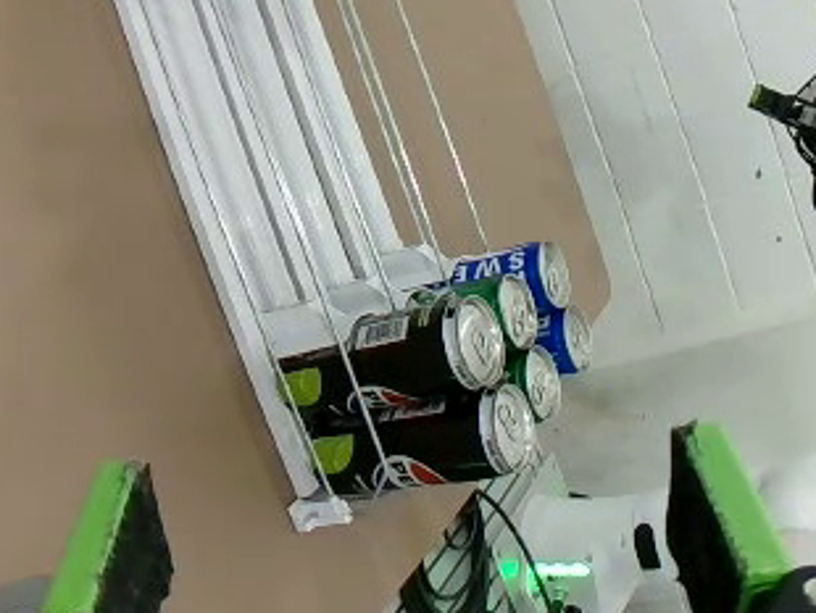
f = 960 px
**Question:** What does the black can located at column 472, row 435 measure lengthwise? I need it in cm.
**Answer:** around 13.3 cm

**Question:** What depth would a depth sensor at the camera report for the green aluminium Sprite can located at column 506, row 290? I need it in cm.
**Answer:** around 60.7 cm

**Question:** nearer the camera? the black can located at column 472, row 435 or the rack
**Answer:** the black can

